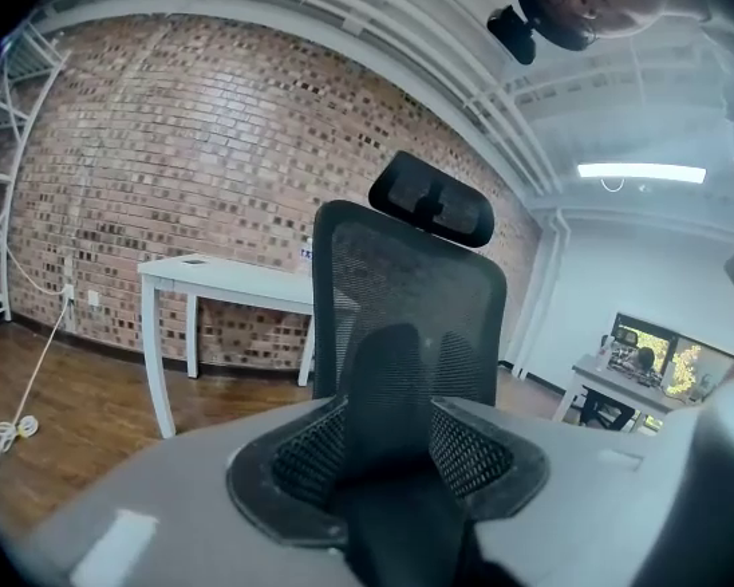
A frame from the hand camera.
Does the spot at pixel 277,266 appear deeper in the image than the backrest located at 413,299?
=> Yes.
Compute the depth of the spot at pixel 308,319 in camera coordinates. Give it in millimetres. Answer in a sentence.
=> From the viewpoint of this photo, the spot at pixel 308,319 is 1282mm away.
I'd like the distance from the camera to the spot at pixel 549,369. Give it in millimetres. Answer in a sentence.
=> Seen from the camera, the spot at pixel 549,369 lies at a depth of 1974mm.
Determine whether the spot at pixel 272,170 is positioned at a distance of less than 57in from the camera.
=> Yes.
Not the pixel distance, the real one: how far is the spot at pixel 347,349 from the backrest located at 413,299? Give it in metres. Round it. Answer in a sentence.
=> The Euclidean distance from the spot at pixel 347,349 to the backrest located at 413,299 measures 0.16m.
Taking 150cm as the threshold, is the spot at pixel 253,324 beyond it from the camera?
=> No.
